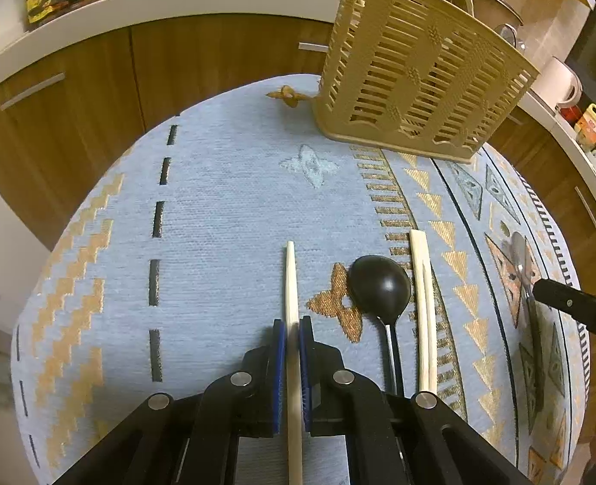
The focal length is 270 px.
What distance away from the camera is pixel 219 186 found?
0.543 ft

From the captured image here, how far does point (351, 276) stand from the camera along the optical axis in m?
0.15

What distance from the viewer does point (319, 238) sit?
6.26 inches

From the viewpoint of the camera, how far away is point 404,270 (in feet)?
0.50

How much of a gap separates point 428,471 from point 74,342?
0.554 ft

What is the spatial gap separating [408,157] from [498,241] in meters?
0.12

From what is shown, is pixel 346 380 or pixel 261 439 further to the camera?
pixel 261 439

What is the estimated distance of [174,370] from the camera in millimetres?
108

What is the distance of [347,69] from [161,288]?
0.18 metres

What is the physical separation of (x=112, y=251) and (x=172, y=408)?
11.2 cm

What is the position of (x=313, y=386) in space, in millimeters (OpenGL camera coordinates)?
(5, -46, -76)

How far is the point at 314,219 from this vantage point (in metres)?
0.17

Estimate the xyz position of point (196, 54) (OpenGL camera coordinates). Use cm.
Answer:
(-13.5, 25.8, -27.4)

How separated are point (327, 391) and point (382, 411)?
0.79 inches

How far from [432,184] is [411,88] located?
85mm

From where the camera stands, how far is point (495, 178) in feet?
0.82

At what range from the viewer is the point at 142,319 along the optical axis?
0.12 metres

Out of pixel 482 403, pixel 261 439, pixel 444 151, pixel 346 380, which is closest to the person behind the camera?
pixel 346 380

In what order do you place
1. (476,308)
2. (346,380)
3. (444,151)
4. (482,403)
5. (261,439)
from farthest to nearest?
1. (444,151)
2. (476,308)
3. (482,403)
4. (261,439)
5. (346,380)

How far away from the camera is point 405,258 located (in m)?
0.16

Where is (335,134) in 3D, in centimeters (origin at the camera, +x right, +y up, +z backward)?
(3.1, 9.0, -20.7)

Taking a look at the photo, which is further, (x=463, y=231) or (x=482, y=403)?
(x=463, y=231)

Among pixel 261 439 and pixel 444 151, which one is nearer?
pixel 261 439
